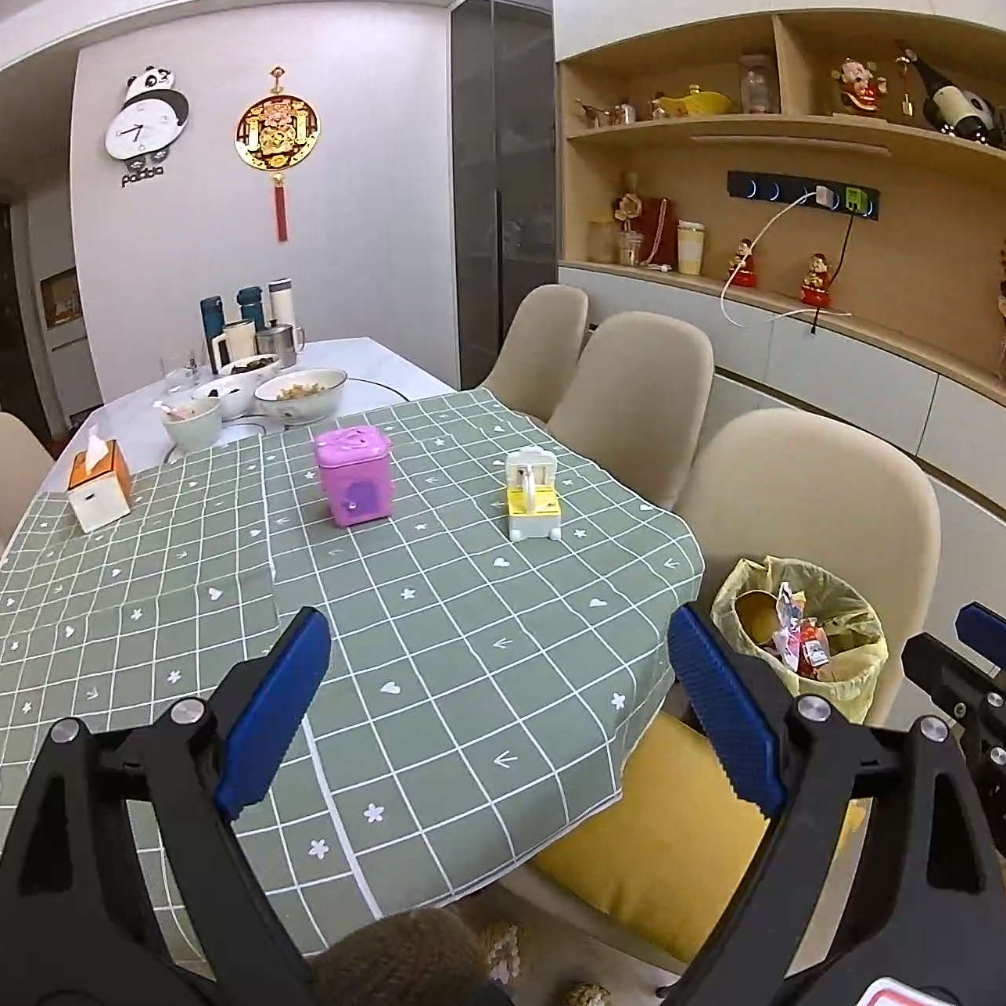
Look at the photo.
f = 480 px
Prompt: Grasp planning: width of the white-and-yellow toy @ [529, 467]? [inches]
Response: approximately 2.1 inches

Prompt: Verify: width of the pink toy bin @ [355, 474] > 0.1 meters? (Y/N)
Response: N

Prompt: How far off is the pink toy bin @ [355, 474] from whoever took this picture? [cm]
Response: approximately 49.7 centimeters

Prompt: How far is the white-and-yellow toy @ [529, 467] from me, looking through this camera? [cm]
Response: approximately 51.2 centimeters

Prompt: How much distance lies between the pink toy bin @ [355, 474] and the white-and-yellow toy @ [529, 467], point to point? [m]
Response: approximately 0.186 meters

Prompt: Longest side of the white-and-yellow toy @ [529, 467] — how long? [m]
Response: approximately 0.098 meters

